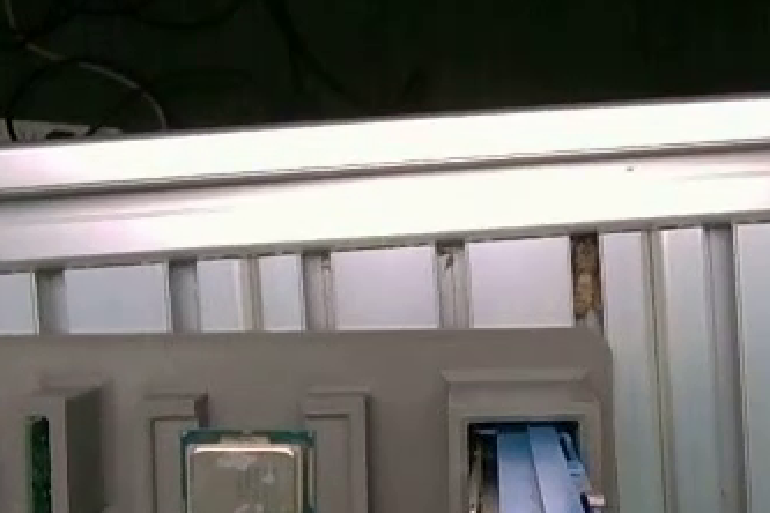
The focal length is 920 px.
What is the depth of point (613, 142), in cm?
27.1
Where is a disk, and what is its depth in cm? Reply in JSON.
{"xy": [537, 484], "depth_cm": 18.6}
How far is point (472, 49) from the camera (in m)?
1.097
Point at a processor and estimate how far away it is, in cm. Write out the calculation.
Pixel: (243, 497)
Opposite edges: (183, 496), (311, 496)
Size in the image = 311 - 183 = 128 px
Real size ≈ 3.5 cm
Distance = focal length * real size / size in the image = 920 * 3.5 / 128 = 25.2 cm
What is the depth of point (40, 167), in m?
0.268
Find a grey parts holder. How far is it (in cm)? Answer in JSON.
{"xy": [380, 370], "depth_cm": 26.5}
